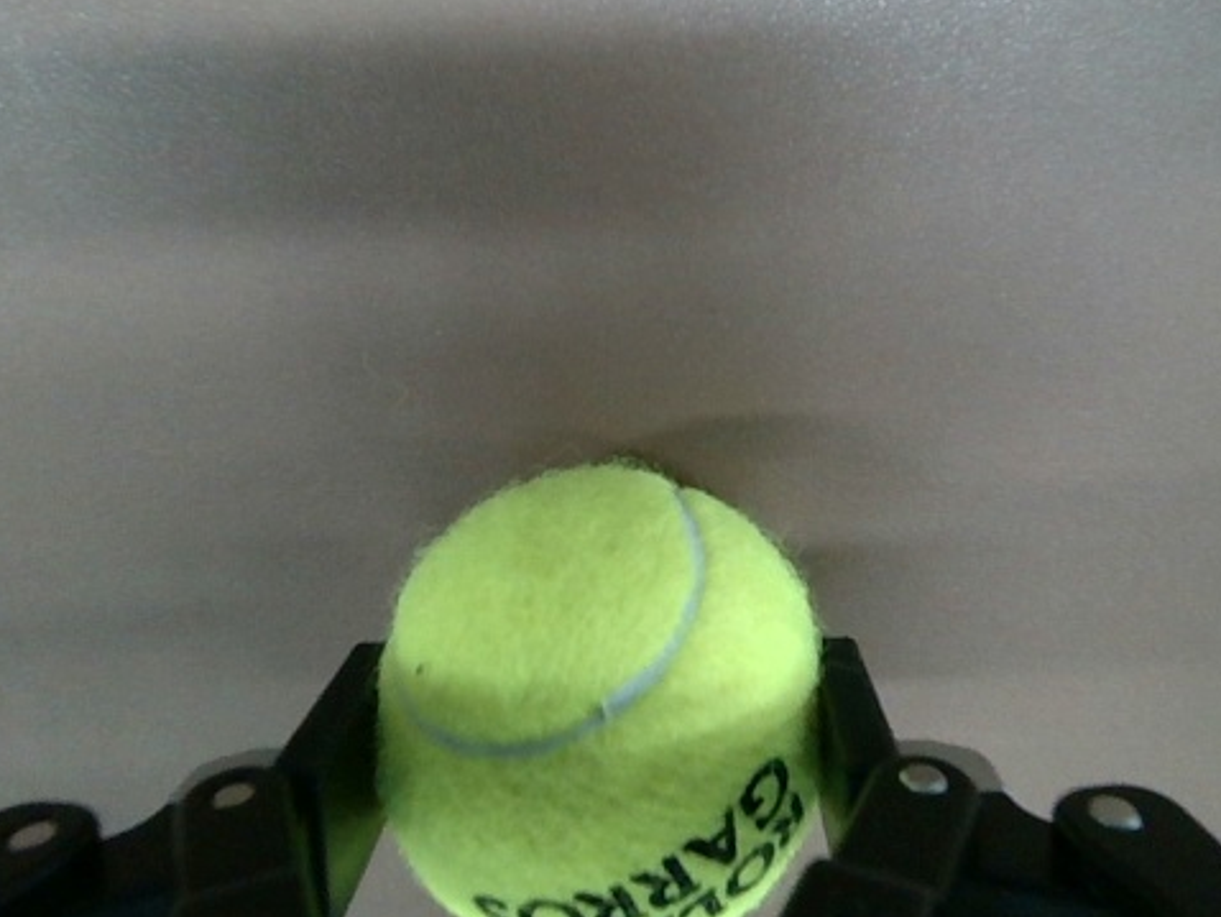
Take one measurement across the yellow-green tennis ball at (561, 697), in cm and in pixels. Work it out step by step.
Physical size ≈ 5.8 cm
Opposite edges: (381, 697), (813, 697)
Apparent size = 813 - 381 = 432 px
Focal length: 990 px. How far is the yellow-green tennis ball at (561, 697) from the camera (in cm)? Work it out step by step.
Depth = focal length * physical size / apparent size = 990 * 5.8 / 432 = 13.3 cm
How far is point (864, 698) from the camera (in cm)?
13.4
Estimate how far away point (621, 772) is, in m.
0.118
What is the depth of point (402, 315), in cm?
16.1
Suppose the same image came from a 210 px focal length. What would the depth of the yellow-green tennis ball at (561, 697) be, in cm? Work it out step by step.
Depth = focal length * physical size / apparent size = 210 * 5.8 / 432 = 2.8 cm
